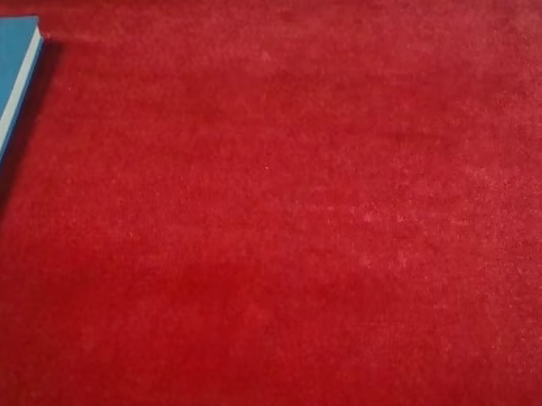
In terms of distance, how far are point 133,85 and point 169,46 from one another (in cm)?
4.5

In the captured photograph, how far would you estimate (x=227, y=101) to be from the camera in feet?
1.704

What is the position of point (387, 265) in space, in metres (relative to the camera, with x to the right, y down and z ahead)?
(0.063, 0.034, 0.424)

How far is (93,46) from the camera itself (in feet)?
1.857

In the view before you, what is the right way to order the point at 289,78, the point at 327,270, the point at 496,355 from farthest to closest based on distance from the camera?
the point at 289,78 > the point at 327,270 > the point at 496,355

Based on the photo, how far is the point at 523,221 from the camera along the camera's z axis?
0.438m

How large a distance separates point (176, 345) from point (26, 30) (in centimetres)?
26.2

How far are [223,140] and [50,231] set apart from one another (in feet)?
0.394

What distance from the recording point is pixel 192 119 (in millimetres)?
509

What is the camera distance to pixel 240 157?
48.4cm

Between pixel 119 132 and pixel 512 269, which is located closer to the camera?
pixel 512 269

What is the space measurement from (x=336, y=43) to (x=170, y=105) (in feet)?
0.410

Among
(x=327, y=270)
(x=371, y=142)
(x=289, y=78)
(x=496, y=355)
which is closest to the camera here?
(x=496, y=355)

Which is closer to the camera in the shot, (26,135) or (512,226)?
(512,226)

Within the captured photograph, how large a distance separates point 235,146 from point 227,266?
9.3 cm

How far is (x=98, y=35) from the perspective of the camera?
0.574 metres

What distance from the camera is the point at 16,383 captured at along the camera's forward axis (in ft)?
1.281

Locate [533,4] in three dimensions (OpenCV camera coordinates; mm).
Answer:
(185, -140, 566)

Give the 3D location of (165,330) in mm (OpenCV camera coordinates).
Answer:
(-55, 66, 405)

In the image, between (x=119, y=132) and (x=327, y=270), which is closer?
(x=327, y=270)

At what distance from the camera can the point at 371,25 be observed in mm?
562

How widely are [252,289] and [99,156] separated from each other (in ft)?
0.469

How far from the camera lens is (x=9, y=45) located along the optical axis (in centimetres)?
52.7
